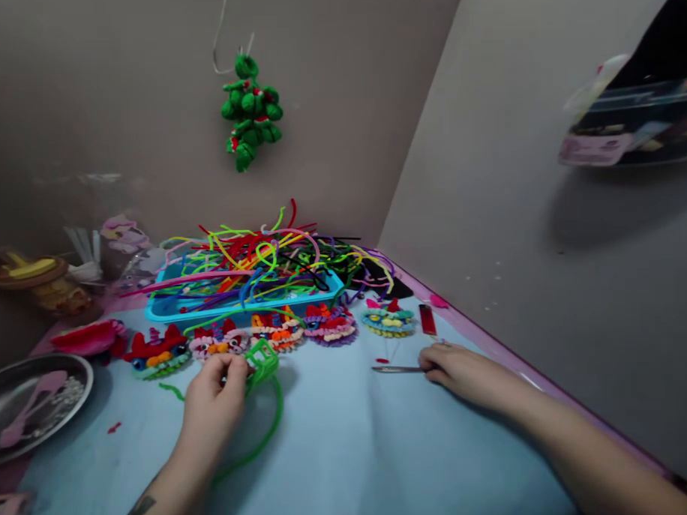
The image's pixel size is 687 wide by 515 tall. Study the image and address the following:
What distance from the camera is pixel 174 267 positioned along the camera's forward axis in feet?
1.499

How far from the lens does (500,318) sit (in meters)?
0.465

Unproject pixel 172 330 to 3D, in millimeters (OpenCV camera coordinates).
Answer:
(-275, 161, 326)

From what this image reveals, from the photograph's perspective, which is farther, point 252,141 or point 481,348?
point 481,348

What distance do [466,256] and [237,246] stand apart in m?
0.430

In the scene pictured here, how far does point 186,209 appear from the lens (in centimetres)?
44.4

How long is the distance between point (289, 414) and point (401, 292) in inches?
14.80

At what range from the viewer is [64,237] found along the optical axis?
1.170 ft

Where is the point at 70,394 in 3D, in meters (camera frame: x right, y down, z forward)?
(-0.379, 0.260, 0.243)

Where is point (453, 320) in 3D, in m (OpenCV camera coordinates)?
(0.199, 0.159, 0.517)

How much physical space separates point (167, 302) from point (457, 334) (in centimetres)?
52.3

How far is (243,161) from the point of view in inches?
14.00

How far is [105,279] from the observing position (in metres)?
0.412

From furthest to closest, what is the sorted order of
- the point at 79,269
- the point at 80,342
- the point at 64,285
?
1. the point at 79,269
2. the point at 64,285
3. the point at 80,342

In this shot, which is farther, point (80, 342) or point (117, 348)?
point (117, 348)

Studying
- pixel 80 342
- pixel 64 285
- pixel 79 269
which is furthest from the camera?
pixel 79 269

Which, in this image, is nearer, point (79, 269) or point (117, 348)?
point (117, 348)

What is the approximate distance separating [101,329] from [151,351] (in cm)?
10.2

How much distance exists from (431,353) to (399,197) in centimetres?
43.8

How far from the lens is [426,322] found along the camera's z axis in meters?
0.500

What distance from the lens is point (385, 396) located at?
343 millimetres

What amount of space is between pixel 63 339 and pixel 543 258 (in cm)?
69.8

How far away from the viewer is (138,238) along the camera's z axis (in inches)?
15.88
